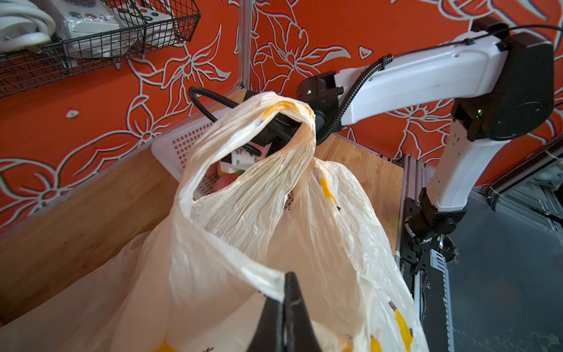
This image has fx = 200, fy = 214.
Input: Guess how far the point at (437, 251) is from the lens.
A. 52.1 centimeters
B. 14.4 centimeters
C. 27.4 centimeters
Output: A
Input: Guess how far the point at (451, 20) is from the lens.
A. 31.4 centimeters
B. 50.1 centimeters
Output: B
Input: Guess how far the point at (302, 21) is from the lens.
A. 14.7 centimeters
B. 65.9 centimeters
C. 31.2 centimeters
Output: B
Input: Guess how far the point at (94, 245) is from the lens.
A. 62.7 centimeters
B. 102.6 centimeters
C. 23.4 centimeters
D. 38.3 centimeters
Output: D
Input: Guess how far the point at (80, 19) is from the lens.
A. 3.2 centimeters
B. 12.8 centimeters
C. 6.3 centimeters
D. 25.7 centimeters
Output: D
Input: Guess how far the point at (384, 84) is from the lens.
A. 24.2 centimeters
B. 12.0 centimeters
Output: A
